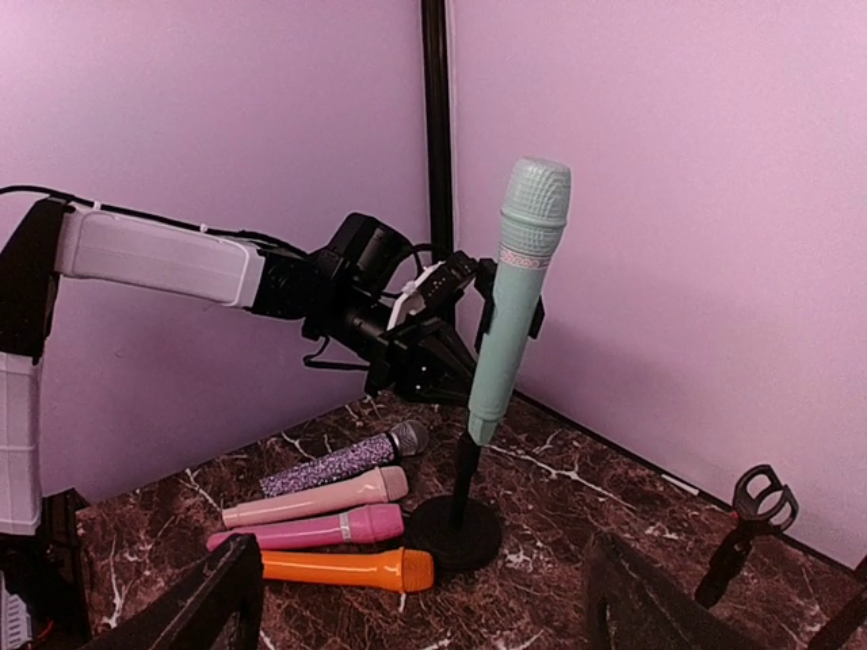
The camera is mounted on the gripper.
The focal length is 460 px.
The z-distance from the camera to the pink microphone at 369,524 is 48 cm.
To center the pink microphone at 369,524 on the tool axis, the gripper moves 6 cm to the left and 32 cm down.
